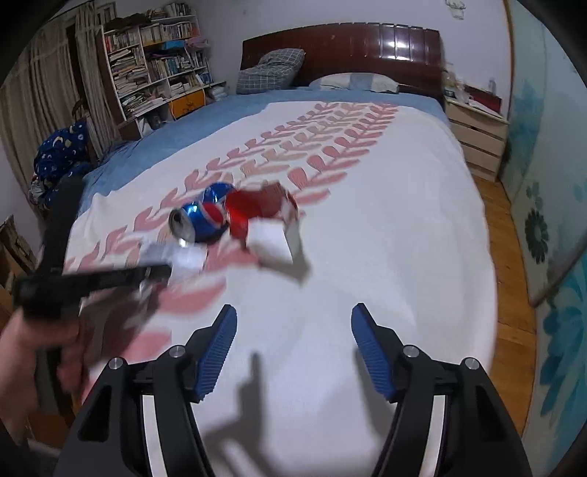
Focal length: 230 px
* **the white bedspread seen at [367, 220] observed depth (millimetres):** 249
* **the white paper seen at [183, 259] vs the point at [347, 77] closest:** white paper seen at [183, 259]
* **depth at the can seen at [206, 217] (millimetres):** 253
